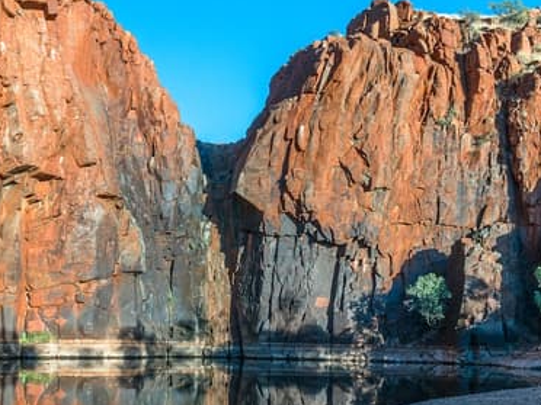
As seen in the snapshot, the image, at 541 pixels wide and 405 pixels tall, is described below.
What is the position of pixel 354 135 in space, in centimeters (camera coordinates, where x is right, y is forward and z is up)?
(759, 7197, 609)

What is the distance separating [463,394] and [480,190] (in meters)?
42.5

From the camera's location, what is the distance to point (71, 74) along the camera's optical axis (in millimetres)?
67012

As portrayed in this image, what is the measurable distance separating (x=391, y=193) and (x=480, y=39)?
18245 mm

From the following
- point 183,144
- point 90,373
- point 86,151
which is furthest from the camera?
point 183,144

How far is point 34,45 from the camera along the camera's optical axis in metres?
64.1

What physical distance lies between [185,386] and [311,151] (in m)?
38.5

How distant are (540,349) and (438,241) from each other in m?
19.6

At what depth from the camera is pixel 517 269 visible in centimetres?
6311

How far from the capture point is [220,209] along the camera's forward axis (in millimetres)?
76811

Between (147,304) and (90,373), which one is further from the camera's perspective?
(147,304)

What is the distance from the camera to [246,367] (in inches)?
2134

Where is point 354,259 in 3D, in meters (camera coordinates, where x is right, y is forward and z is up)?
(7.29, 68.08, -5.06)

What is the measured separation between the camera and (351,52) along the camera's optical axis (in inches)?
2884

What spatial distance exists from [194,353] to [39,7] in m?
33.1

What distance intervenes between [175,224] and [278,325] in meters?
14.0

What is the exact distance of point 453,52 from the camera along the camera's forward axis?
75.7 m

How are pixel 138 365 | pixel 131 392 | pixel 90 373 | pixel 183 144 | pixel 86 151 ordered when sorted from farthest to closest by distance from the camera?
pixel 183 144 > pixel 86 151 > pixel 138 365 > pixel 90 373 > pixel 131 392

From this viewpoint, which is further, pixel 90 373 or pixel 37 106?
pixel 37 106

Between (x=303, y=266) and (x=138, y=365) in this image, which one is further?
(x=303, y=266)

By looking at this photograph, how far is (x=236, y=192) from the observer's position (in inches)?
2813

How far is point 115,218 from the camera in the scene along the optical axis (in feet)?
215

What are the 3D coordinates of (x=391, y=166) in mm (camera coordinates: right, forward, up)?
(10915, 71087, 3222)
